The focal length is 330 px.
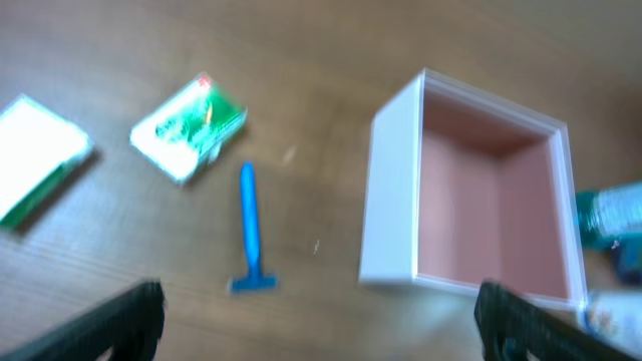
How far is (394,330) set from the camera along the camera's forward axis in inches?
12.78

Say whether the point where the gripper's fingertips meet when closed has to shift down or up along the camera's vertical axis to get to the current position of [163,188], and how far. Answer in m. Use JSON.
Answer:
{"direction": "up", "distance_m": 0.028}

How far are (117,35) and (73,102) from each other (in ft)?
0.270

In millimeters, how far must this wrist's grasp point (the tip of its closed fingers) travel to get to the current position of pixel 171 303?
220

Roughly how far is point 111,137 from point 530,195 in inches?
17.46

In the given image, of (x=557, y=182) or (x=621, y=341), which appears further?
(x=621, y=341)

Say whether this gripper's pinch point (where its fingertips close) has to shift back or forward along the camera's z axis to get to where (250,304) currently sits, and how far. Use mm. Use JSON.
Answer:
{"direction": "forward", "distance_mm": 190}

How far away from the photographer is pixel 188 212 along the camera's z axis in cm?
29.0

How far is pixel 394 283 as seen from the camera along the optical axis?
0.339 meters

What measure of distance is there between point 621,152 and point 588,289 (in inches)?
11.22

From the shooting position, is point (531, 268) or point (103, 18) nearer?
point (103, 18)

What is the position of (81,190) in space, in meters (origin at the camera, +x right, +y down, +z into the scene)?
(-0.198, 0.007, 0.266)

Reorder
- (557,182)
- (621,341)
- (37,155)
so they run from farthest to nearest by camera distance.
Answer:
(621,341)
(557,182)
(37,155)

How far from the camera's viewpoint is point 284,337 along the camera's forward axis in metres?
0.288

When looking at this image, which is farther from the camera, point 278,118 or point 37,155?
point 278,118

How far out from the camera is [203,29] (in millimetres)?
350

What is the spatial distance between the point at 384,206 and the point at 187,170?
0.182 m

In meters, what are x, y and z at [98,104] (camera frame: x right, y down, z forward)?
(-0.200, -0.069, 0.290)

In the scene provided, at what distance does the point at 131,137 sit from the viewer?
26.7 centimetres

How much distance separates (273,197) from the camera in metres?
0.322

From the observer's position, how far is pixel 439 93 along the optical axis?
1.076 ft

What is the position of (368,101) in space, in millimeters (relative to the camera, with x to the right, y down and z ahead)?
(58, -97, 399)

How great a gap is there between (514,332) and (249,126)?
29.9 cm

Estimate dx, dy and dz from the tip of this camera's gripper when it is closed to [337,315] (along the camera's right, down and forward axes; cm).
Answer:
(1.6, 9.4, 21.4)

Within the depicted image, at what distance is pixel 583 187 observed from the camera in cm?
49.8

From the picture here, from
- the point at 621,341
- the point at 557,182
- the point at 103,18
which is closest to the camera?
the point at 103,18

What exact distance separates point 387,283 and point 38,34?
0.404m
